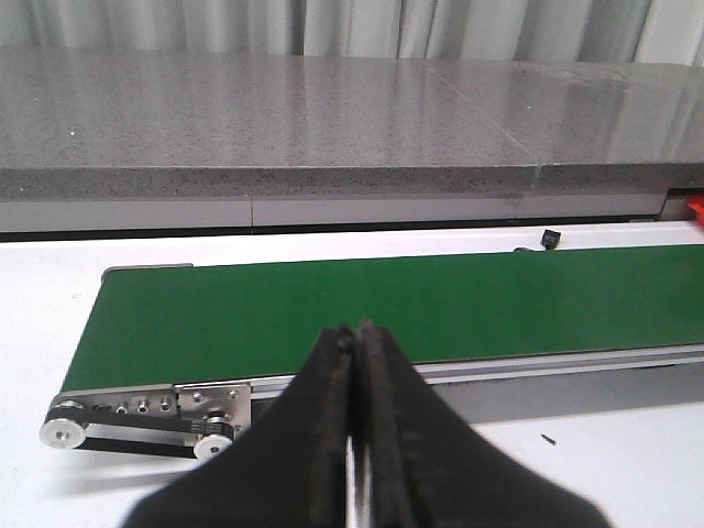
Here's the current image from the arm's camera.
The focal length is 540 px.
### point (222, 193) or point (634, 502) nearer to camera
Point (634, 502) is closer to the camera.

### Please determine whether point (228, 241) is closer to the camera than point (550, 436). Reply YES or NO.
NO

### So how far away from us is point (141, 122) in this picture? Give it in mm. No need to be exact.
759 millimetres from the camera.

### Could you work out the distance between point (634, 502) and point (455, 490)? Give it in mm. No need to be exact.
Approximately 423 millimetres.

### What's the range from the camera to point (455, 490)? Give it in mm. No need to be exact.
I'd estimate 61 millimetres.

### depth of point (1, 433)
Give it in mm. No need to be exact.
The depth is 419 millimetres.

